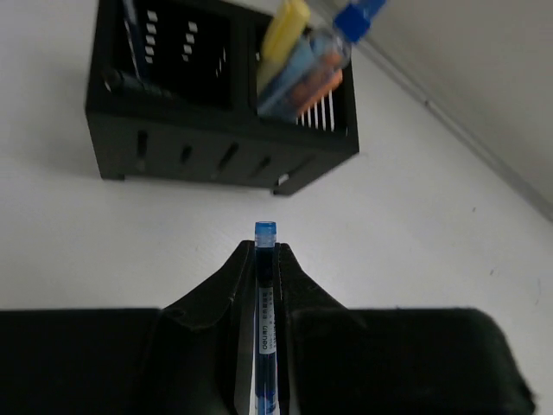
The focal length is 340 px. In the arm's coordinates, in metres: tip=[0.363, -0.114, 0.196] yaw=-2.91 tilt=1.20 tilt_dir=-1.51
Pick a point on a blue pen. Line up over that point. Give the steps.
Blue pen: pixel (265, 229)
Where the gripper would land: (192, 281)
Error right in the image ≈ -0.002 m
Error up in the image ≈ 0.008 m
Image right, in the arm's axes = (cos(yaw), sin(yaw)) = (cos(-2.91), sin(-2.91)) = (-0.973, -0.230)
Image up, in the arm's axes = (-sin(yaw), cos(yaw)) = (0.230, -0.973)
Move = error right · image right + error up · image up = -0.002 · (-0.973, -0.230) + 0.008 · (0.230, -0.973) = (0.004, -0.007) m
New position = tip + move = (0.363, -0.114) + (0.004, -0.007) = (0.367, -0.121) m
Distance to move = √(0.004² + (-0.007)²) = 0.008 m
Already lined up (within 0.02 m)? 0.008 < 0.02, so yes
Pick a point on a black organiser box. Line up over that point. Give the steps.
Black organiser box: pixel (204, 134)
Where the gripper would land: (192, 281)
Error right in the image ≈ -0.019 m, after correcting for the viewing angle (in raw pixels, the point is right of the landing spot)
Error up in the image ≈ 0.085 m
Image right, in the arm's axes = (cos(yaw), sin(yaw)) = (cos(-2.91), sin(-2.91)) = (-0.973, -0.230)
Image up, in the arm's axes = (-sin(yaw), cos(yaw)) = (0.230, -0.973)
Move = error right · image right + error up · image up = -0.019 · (-0.973, -0.230) + 0.085 · (0.230, -0.973) = (0.038, -0.078) m
New position = tip + move = (0.363, -0.114) + (0.038, -0.078) = (0.401, -0.192) m
Distance to move = √(0.038² + (-0.078)²) = 0.087 m
Already lined up (within 0.02 m)? 0.087 ≥ 0.02, so no
